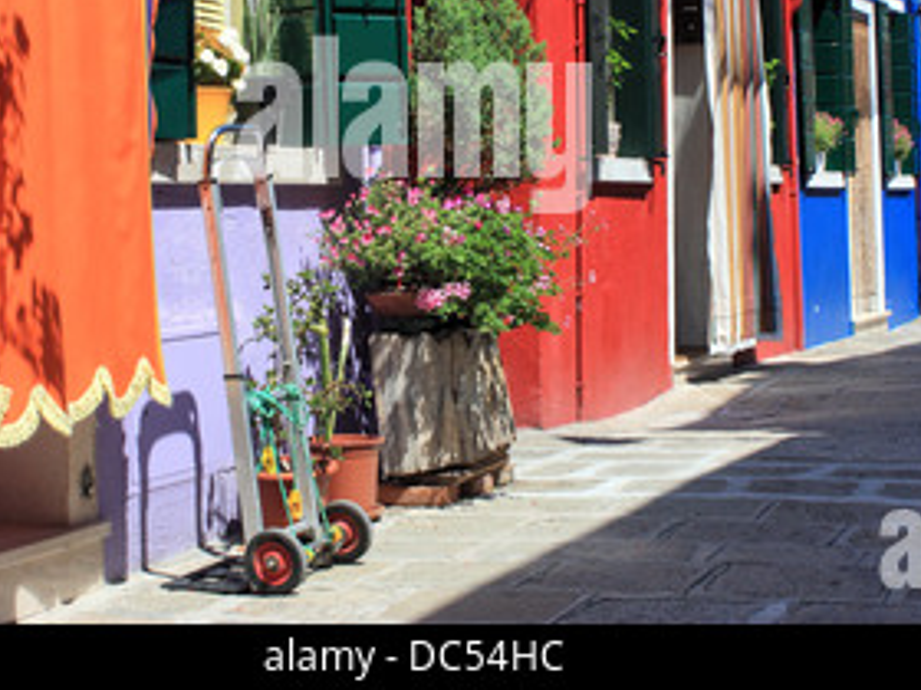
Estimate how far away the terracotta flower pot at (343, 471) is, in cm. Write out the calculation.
Edges: (372, 434), (372, 520)
Actual span ~ 29.6 cm
Span in the image = 520 - 434 = 86 px
Focal length ~ 1760 px
Distance = focal length * actual span / span in the image = 1760 * 29.6 / 86 = 605.8 cm
